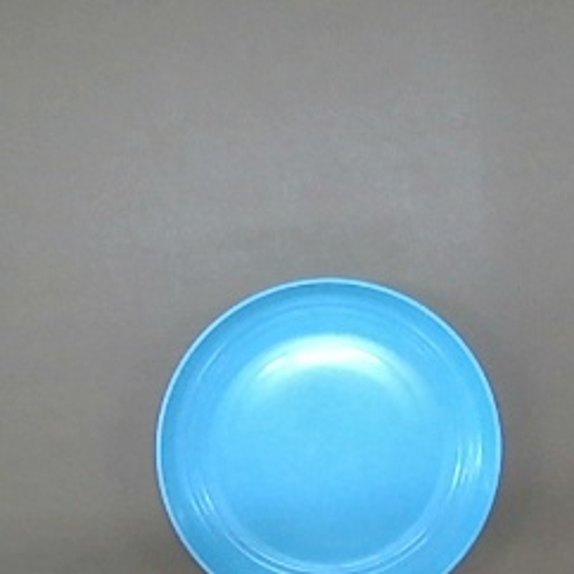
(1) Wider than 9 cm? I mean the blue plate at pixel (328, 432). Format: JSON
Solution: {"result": true}
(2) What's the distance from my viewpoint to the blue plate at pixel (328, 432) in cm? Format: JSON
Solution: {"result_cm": 54.2}
